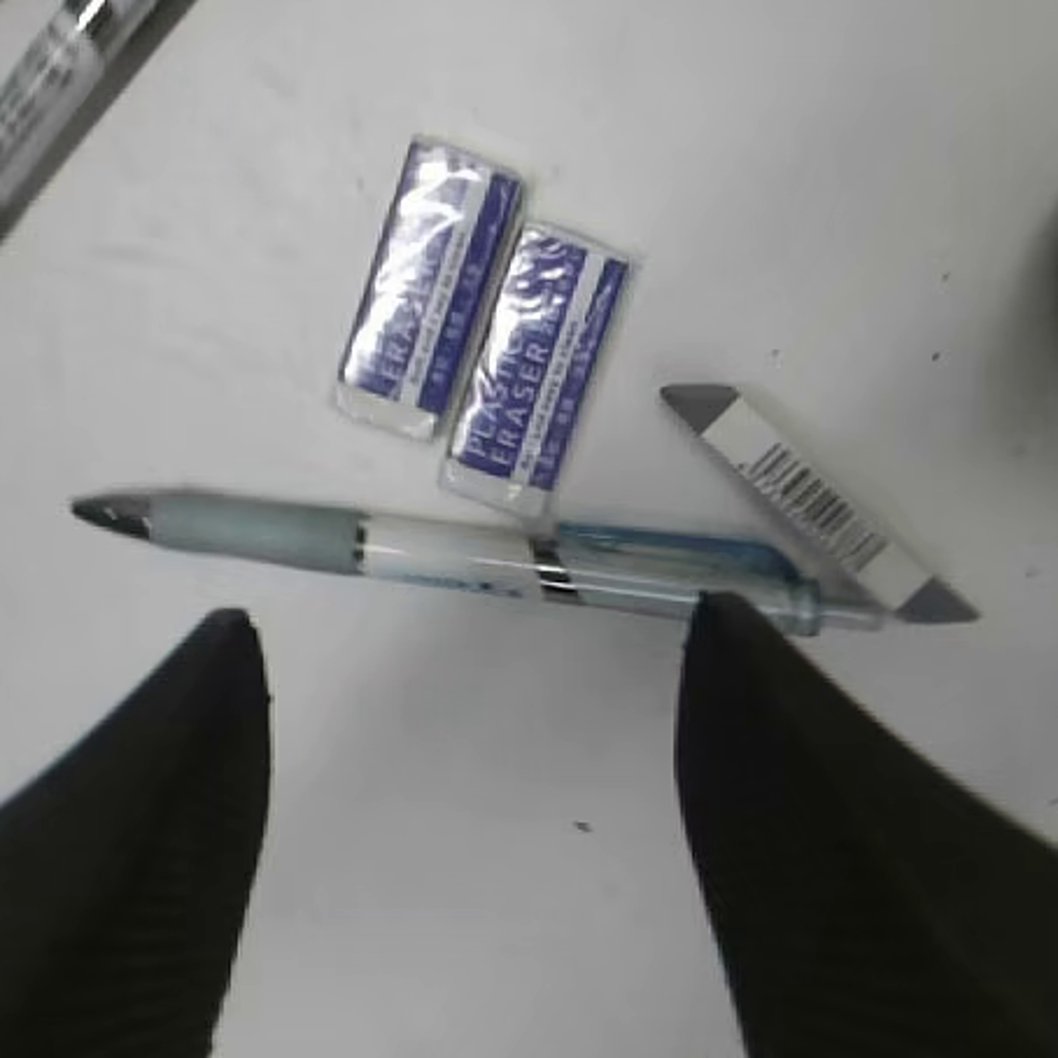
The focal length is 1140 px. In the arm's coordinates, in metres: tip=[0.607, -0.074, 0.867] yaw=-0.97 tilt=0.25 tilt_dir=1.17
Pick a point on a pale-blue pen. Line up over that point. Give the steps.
Pale-blue pen: pixel (439, 551)
Going straight down, the gripper lands at: (531, 502)
Gap right in the picture ≈ -0.017 m
Gap up in the picture ≈ -0.010 m
Picture right, in the arm's axes = (cos(yaw), sin(yaw)) = (cos(-0.97), sin(-0.97)) = (0.565, -0.825)
Picture up, in the arm's axes = (-sin(yaw), cos(yaw)) = (0.825, 0.565)
Move = gap right · picture right + gap up · picture up = -0.017 · (0.565, -0.825) + (-0.010) · (0.825, 0.565) = (-0.018, 0.008) m
New position = tip + move = (0.607, -0.074) + (-0.018, 0.008) = (0.589, -0.066) m
Distance to move = √((-0.018)² + 0.008²) = 0.01970 m
Already lined up (within 0.02 m)? 0.01970 < 0.02, so yes
